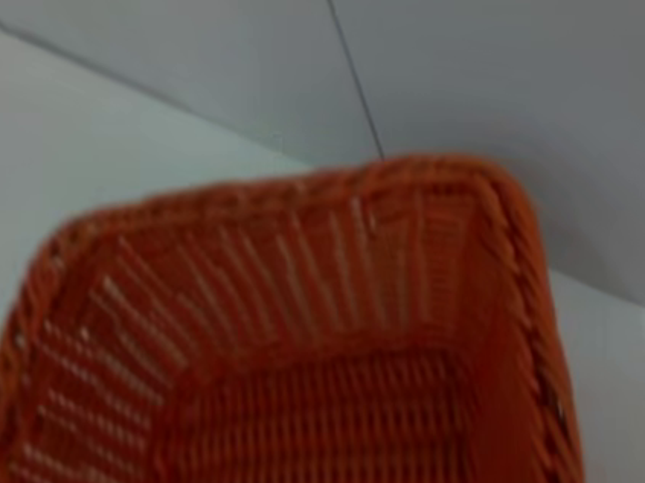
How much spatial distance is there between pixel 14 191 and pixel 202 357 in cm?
20.5

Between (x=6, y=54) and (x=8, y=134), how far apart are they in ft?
0.305

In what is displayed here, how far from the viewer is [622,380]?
0.395m

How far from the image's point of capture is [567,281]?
43.6 centimetres

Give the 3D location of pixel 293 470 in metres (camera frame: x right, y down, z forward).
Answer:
(-0.013, 0.102, 0.408)

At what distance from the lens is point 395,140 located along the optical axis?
1.449 ft

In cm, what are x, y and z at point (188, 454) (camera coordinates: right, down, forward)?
(-6.2, 9.9, 42.7)

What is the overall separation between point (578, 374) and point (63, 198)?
0.322m

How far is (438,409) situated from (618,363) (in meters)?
0.081

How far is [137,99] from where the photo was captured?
60.3 cm

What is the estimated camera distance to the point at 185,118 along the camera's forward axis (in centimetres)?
57.9

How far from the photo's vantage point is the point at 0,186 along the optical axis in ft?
1.923

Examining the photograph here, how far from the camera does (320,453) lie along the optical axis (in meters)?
0.410

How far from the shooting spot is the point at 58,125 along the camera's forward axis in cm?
61.1

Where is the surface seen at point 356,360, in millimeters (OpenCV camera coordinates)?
(16, 57, 437)

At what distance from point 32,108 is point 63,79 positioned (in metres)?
0.030

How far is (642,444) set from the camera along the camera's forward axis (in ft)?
1.229
